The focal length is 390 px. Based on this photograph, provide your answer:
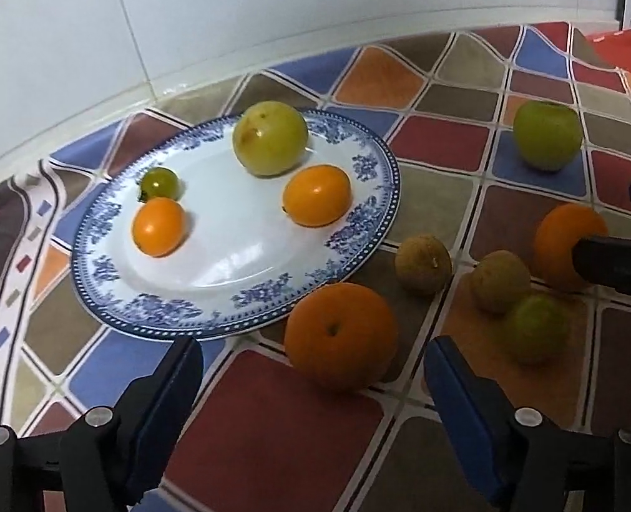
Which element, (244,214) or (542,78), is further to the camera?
(542,78)

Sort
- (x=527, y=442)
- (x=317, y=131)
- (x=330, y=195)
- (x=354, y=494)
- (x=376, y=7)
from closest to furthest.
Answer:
1. (x=527, y=442)
2. (x=354, y=494)
3. (x=330, y=195)
4. (x=317, y=131)
5. (x=376, y=7)

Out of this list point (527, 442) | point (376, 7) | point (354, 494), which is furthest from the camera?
point (376, 7)

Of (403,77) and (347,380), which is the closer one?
(347,380)

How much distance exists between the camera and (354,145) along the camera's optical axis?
0.819 ft

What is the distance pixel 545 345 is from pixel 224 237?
0.175 m

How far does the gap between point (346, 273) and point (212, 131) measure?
19.7 centimetres

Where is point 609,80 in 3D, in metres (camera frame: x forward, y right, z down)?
(0.313, 0.343, -0.199)

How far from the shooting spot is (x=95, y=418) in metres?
0.070

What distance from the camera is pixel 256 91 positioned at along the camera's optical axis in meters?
0.306

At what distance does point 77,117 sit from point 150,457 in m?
0.331

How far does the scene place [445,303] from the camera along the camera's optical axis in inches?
6.55

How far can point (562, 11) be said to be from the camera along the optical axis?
1.226ft

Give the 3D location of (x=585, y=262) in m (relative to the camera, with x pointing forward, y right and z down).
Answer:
(0.118, 0.101, 0.003)

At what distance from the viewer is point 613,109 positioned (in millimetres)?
270

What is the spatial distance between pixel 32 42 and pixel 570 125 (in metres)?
0.417

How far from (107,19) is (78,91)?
0.235 ft

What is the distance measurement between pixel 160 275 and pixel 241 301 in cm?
6.1

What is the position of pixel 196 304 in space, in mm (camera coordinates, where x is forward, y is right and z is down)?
(178, -57, 23)

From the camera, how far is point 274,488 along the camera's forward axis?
121 mm

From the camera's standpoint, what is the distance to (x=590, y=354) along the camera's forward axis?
0.433ft

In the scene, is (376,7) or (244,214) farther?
(376,7)

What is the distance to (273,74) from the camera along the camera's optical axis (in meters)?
0.305
